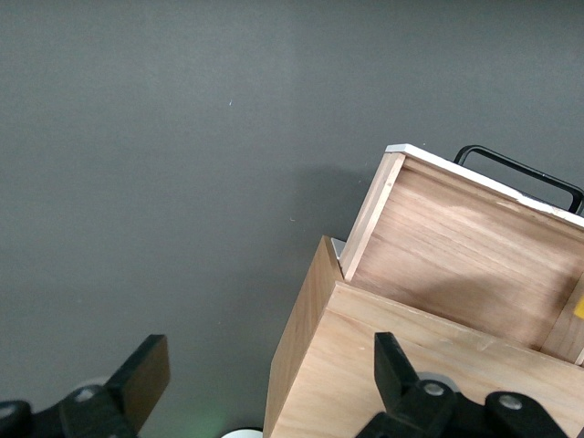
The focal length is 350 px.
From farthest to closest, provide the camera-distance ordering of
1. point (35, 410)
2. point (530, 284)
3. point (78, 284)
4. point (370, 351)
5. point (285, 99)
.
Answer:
1. point (35, 410)
2. point (78, 284)
3. point (285, 99)
4. point (530, 284)
5. point (370, 351)

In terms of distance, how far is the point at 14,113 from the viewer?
0.537m

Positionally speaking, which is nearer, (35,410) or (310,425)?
(310,425)

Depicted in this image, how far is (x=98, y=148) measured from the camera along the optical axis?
0.547 m

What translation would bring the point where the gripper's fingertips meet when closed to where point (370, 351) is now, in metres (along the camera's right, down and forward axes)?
(0.094, 0.080, 0.224)

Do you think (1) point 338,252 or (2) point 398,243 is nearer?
(2) point 398,243

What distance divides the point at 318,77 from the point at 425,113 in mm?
172

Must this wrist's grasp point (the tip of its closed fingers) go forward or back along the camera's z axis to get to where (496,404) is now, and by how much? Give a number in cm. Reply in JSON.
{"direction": "back", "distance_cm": 6.8}

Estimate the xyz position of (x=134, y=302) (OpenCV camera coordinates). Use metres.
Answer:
(-0.274, 0.136, 0.602)

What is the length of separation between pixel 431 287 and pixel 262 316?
289mm

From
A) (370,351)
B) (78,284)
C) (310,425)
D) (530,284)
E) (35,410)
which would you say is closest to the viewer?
(370,351)

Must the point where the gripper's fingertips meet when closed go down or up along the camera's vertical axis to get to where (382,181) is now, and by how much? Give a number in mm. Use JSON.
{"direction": "up", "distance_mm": 110}

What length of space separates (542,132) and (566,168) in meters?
0.071

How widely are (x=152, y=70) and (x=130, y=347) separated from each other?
0.463 m

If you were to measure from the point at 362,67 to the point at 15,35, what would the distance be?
511mm

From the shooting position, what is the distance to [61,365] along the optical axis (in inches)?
24.76

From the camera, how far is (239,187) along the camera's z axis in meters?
0.559

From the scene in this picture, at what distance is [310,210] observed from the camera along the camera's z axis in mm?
566

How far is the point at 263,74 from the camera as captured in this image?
0.523 m

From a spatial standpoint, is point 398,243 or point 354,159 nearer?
point 398,243

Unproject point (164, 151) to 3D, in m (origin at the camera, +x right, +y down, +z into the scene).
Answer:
(-0.202, -0.110, 0.547)

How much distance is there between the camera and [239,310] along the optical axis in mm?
604

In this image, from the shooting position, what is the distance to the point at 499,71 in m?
0.520

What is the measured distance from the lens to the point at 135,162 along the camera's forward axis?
552 millimetres

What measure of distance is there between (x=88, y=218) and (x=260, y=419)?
467 mm

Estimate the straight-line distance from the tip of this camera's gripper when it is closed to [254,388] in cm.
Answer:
53.2

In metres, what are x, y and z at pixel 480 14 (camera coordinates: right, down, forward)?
(0.267, -0.300, 0.503)
